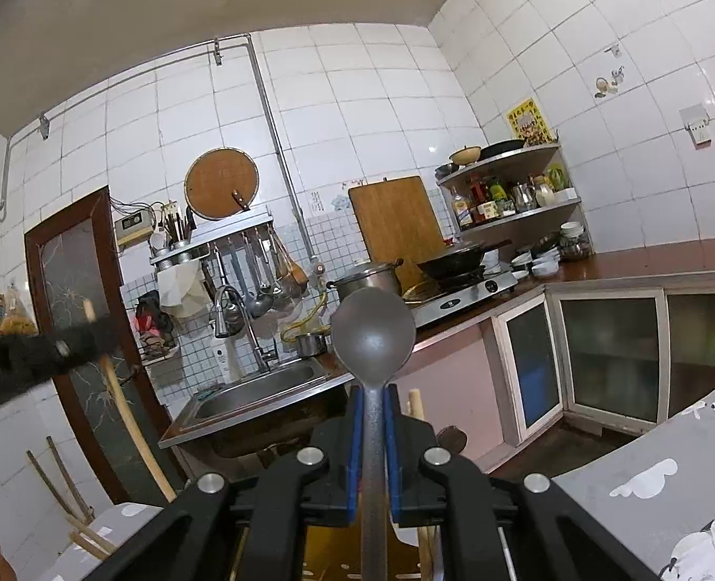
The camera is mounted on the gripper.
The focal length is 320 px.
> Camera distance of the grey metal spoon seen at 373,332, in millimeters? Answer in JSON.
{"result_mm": 142}
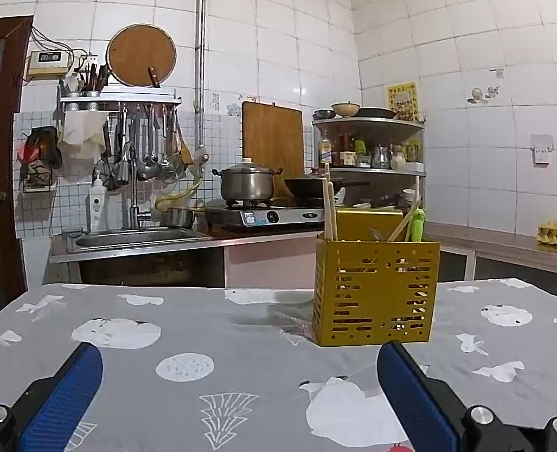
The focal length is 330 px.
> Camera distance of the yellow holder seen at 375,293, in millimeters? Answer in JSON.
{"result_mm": 389}
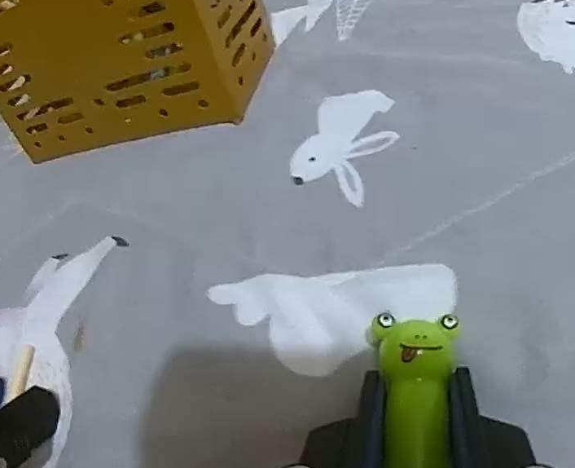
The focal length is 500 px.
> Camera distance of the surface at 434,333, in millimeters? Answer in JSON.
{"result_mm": 113}
